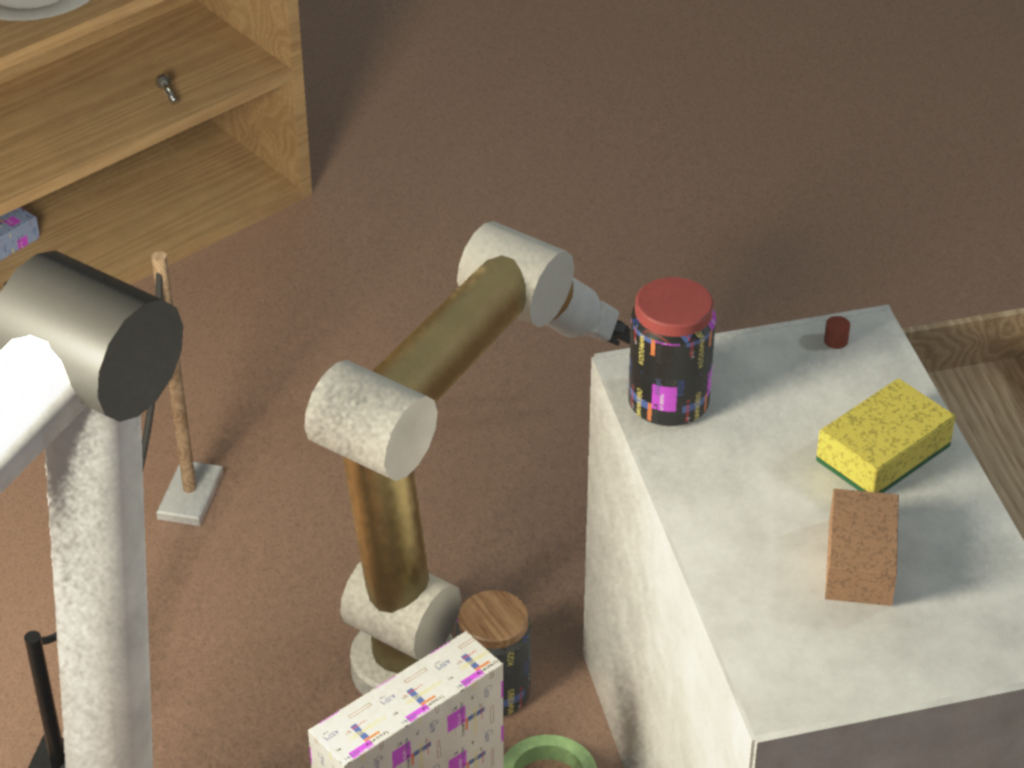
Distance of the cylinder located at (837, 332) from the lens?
roughly 7.6 feet
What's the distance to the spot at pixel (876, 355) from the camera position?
roughly 7.6 feet
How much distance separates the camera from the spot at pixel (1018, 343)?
roughly 8.0 feet
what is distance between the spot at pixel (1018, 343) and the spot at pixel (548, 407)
roughly 2.3 feet
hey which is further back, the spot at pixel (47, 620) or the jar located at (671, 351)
the spot at pixel (47, 620)
